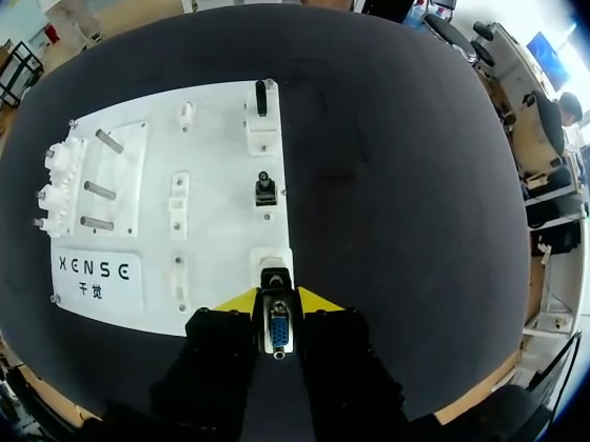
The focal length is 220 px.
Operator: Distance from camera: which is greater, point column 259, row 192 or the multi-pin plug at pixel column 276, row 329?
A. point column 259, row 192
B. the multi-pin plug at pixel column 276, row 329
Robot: A
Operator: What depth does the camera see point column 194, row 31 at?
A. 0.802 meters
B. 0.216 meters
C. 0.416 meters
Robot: B
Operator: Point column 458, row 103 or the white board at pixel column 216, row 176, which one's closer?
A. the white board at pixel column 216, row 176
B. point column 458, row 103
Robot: A
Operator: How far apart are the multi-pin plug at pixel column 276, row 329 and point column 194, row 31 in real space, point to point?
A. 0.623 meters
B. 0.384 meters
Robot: B
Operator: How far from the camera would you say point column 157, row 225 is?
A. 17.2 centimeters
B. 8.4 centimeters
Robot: A
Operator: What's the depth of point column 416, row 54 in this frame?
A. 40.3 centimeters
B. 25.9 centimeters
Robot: B
